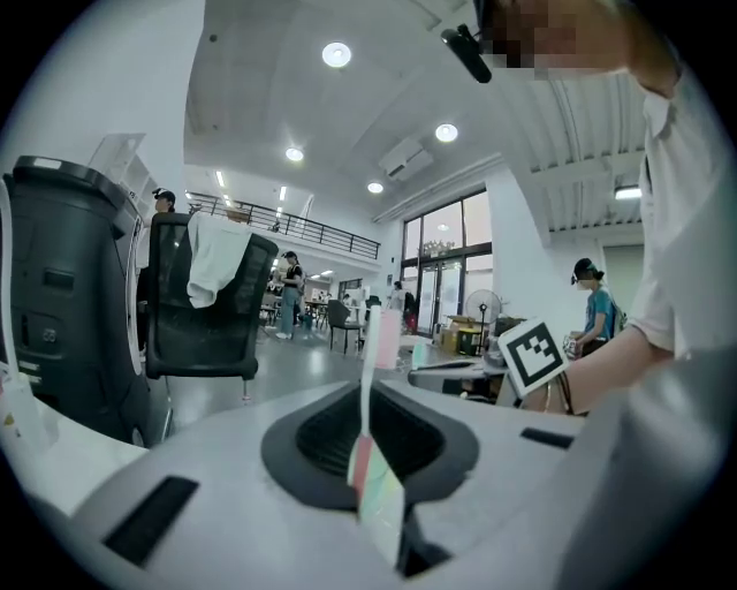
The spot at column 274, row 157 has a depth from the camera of 4.0 m.
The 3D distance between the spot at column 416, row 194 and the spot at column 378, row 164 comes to 1.5 m.
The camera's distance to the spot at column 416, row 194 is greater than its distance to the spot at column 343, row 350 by 2.1 m.
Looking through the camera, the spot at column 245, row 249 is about 0.5 m away.
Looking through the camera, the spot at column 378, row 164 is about 4.5 m away.
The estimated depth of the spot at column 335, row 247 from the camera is 5.7 m.
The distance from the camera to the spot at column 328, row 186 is 5.4 m.
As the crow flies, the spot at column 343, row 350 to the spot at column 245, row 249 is 2.4 m.
